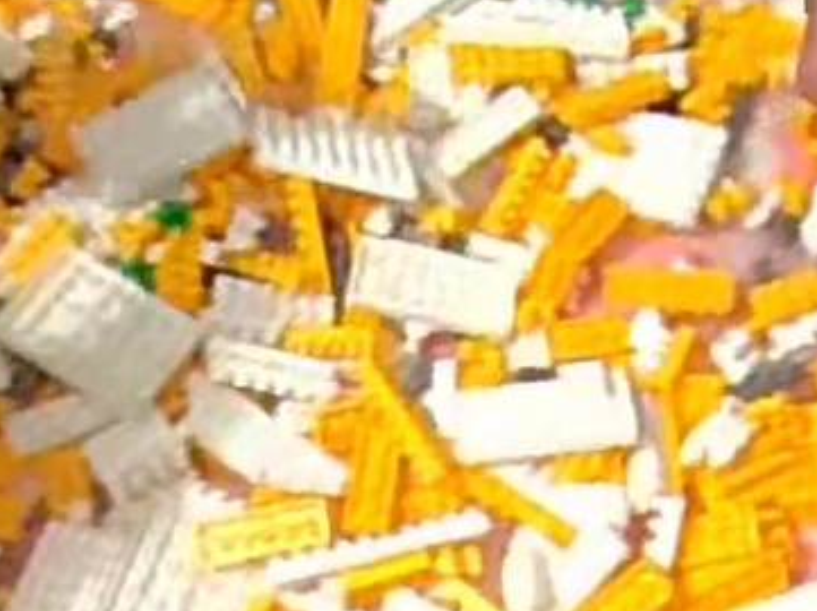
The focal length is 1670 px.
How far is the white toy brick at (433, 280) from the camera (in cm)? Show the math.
Opposite edges: (351, 269), (516, 305)
Physical size ~ 3.3 cm
Size in the image = sqrt((516 - 351)**2 + (305 - 269)**2) = 169 px
Depth = focal length * physical size / size in the image = 1670 * 3.3 / 169 = 32.6 cm
